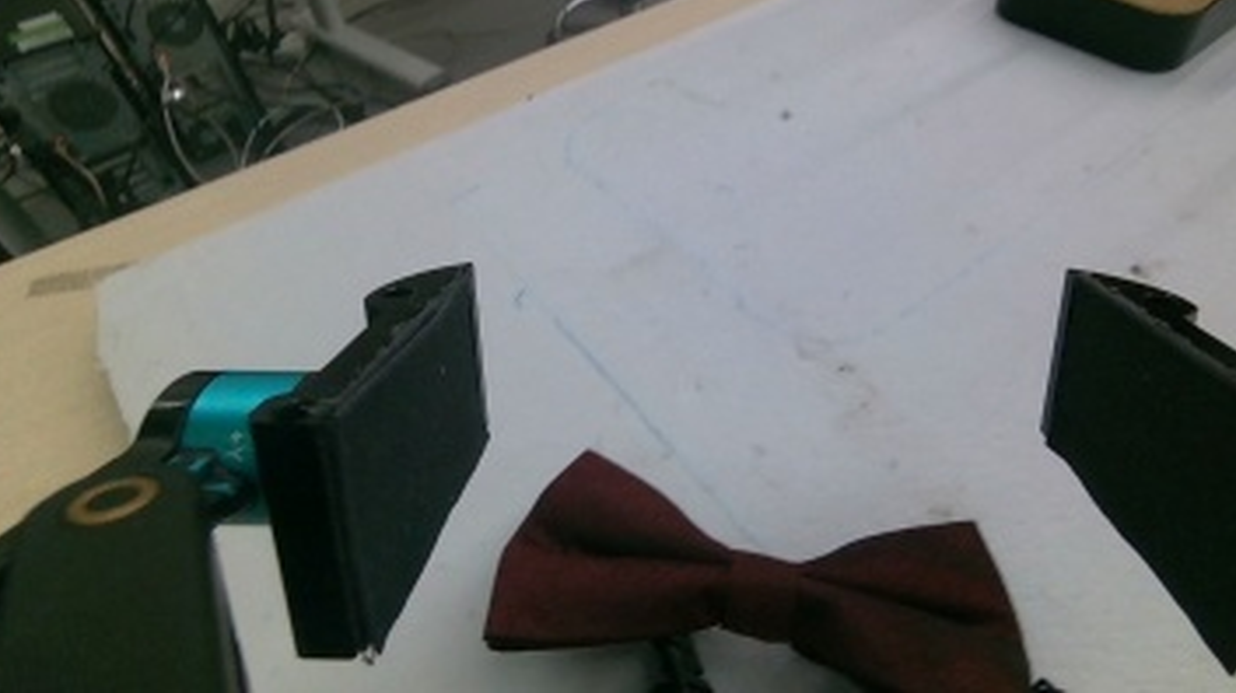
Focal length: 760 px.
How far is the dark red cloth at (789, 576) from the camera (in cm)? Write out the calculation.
Physical size ≈ 12.1 cm
Edges: (504, 546), (1005, 599)
Size in the image = √((1005 − 504)² + (599 − 546)²) = 504 px
Depth = focal length × physical size ÷ size in the image = 760 × 12.1 ÷ 504 = 18.2 cm
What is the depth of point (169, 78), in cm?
128.5
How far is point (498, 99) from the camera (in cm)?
40.1
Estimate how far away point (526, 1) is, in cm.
185.9
